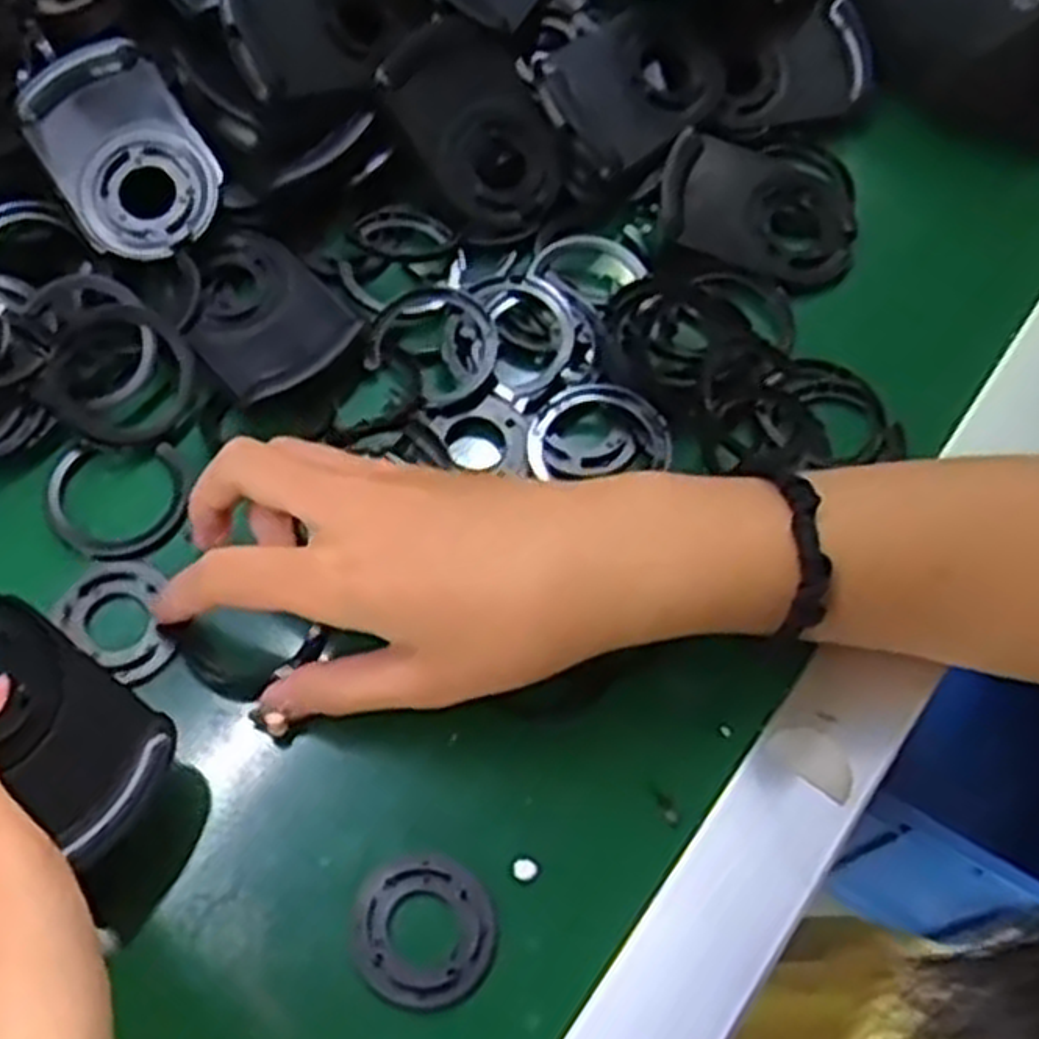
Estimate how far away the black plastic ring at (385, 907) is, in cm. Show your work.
Edge pixels: (428, 854), (428, 1013)
Actual span: about 4.8 cm
Span in pixels = 1013 - 854 = 159 px
Focal length: about 1110 px
Depth = focal length * actual span / span in pixels = 1110 * 4.8 / 159 = 33.5 cm
